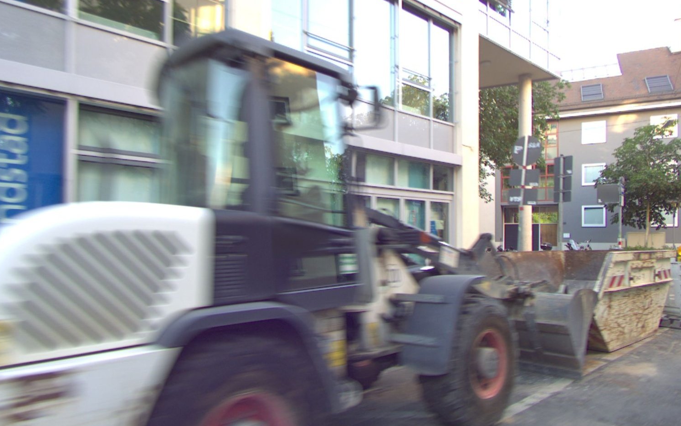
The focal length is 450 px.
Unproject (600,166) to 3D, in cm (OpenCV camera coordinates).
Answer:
(1844, -320, 3308)

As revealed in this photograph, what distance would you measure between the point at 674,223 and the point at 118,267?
37171mm

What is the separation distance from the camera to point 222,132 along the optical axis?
266 cm

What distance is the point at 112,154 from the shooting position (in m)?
2.56

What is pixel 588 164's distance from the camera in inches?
1314

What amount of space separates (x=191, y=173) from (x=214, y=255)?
0.62 meters

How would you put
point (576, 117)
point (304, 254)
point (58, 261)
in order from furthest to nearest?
point (576, 117) > point (304, 254) > point (58, 261)

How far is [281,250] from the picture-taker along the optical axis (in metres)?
2.53

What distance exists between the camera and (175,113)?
2781 mm

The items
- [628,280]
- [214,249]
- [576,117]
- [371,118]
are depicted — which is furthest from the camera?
[576,117]

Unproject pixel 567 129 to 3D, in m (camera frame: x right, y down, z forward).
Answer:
(16.55, -5.87, 34.00)

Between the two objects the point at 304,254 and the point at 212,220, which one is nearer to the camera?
the point at 212,220

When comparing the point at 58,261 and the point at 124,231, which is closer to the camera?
the point at 58,261

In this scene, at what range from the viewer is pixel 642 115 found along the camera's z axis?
32075mm

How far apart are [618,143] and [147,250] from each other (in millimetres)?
36967

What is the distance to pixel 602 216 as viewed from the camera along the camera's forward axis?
32.9 m

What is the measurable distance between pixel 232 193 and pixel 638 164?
29418mm

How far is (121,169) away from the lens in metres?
2.57

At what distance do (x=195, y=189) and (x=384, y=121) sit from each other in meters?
1.27

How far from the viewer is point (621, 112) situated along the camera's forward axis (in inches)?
1282

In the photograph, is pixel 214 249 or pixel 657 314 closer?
pixel 214 249

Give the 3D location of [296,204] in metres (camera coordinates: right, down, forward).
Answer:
(-0.35, -0.06, 3.43)

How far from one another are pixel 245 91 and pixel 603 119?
36.4m
